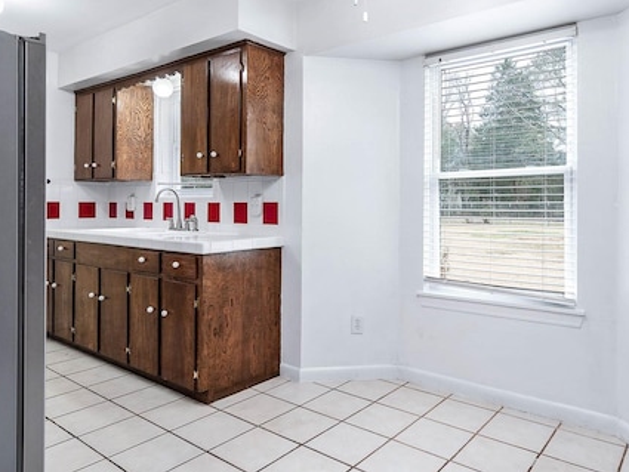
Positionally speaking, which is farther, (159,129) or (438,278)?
(159,129)

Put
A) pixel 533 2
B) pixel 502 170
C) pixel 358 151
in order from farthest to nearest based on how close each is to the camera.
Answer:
pixel 358 151, pixel 502 170, pixel 533 2

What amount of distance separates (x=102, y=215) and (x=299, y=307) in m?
2.61

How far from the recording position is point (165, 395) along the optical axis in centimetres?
291

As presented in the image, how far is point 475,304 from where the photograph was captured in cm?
260

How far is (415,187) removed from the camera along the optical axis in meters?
2.88

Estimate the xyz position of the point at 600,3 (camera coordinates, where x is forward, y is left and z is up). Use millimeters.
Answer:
(1941, -1362, 1109)

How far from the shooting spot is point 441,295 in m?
2.76

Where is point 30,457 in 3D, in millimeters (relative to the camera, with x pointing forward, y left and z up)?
(1652, 916, -726)

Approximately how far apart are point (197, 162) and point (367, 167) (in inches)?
46.6

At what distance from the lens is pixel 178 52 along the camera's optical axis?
126 inches

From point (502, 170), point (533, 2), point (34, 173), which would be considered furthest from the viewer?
point (502, 170)

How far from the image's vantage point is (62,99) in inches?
175

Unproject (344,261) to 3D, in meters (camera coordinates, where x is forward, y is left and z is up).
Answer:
(3.00, -0.21, -0.16)

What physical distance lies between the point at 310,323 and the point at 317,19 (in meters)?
1.96

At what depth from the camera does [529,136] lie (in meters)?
2.40

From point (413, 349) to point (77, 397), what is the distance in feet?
6.74

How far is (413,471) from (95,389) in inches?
81.7

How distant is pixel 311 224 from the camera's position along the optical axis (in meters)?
2.97

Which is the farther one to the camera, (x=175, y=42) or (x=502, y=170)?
(x=175, y=42)

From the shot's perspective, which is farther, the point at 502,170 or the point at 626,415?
the point at 502,170

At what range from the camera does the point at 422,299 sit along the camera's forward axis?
286 centimetres

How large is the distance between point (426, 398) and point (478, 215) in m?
1.15
